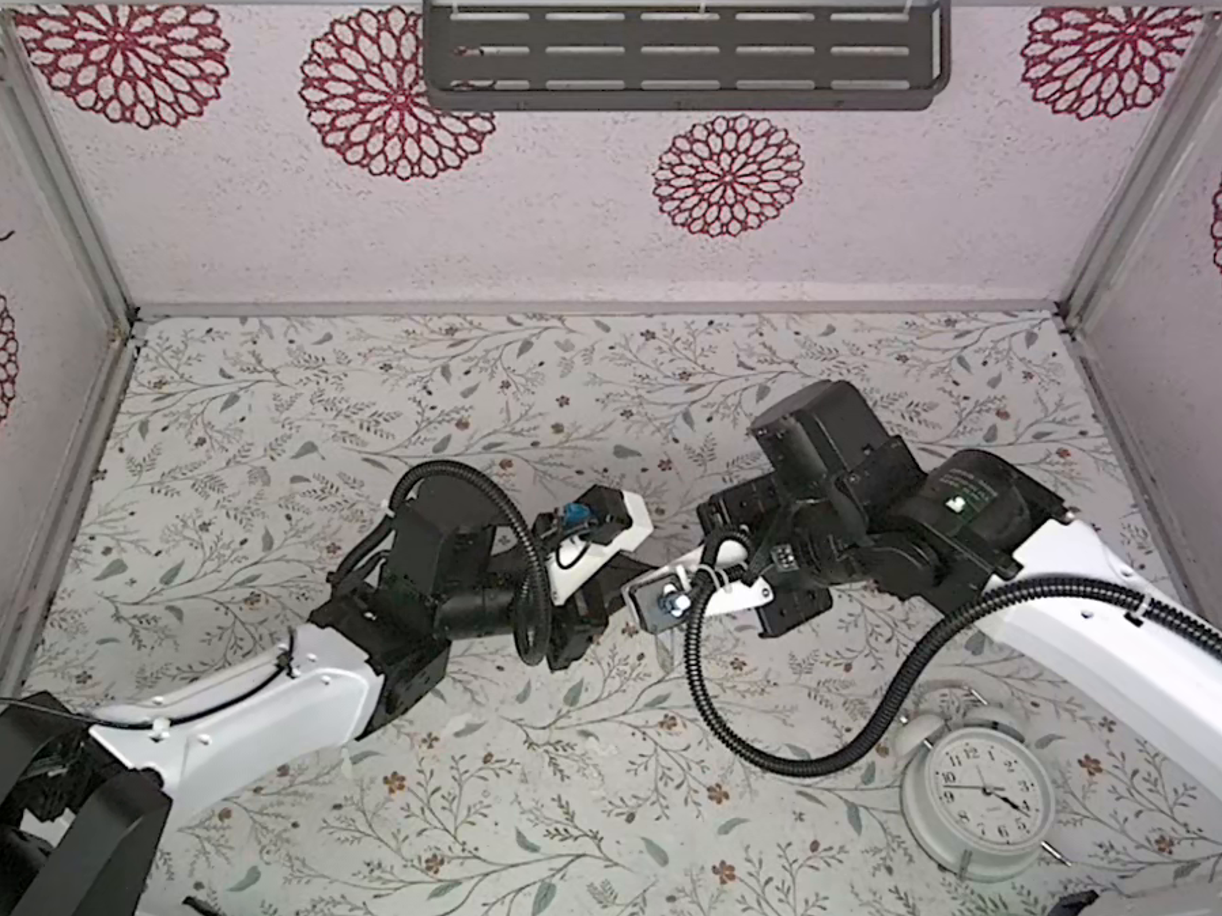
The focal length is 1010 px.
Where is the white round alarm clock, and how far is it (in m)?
(978, 801), 0.826 m
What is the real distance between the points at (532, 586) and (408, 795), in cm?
28.4
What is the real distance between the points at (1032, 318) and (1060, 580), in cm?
84.4
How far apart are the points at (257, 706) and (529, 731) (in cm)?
41.1
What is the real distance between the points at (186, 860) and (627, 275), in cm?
79.1
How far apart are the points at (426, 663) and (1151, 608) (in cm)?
40.7
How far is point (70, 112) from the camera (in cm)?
106.3
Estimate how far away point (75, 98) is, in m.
1.06
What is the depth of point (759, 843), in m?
0.85
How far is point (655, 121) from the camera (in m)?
1.08
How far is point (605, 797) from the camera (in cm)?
87.2
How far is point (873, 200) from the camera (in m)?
1.17
